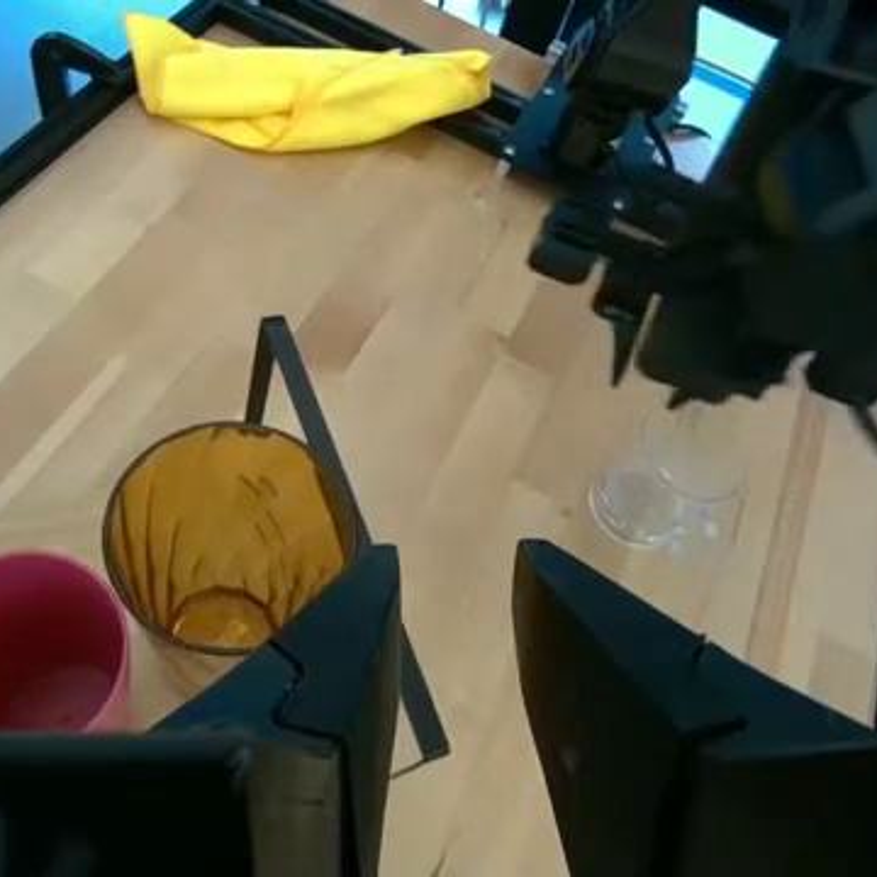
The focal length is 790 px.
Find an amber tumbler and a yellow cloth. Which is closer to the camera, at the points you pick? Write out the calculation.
Amber tumbler: pixel (227, 532), depth ≈ 37.0 cm
Yellow cloth: pixel (271, 98), depth ≈ 66.0 cm
Comparison: 37.0 < 66.0
Closer to the camera: amber tumbler
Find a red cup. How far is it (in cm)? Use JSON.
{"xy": [10, 666], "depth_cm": 33.7}
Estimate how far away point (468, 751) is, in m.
0.452
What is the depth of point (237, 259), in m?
0.606
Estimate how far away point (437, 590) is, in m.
0.499
